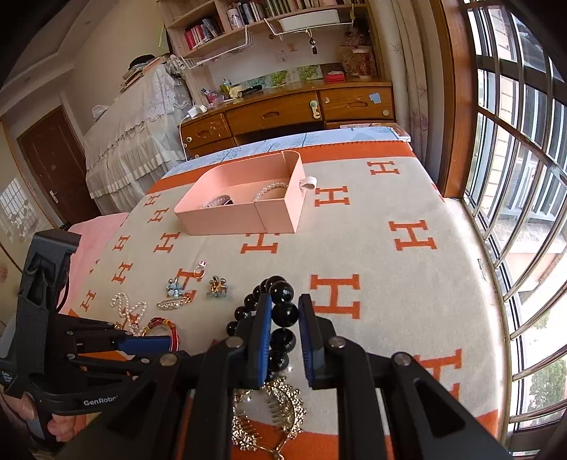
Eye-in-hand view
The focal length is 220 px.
Which is the far one, pixel 160,226 or pixel 421,192? Tell me briefly.
Answer: Depth comparison of pixel 160,226 and pixel 421,192: the farther is pixel 160,226.
Which one's further back, pixel 353,98 or pixel 242,228? Tell me briefly.
Answer: Checking pixel 353,98 against pixel 242,228, the farther from the camera turns out to be pixel 353,98.
Looking at this photo, what's the depth of pixel 156,133 in meters? Tell me briefly.
Answer: The z-distance from the camera to pixel 156,133 is 1.064 m.
Of pixel 398,263 and pixel 224,112, is the latter farther from the camera?
Answer: yes
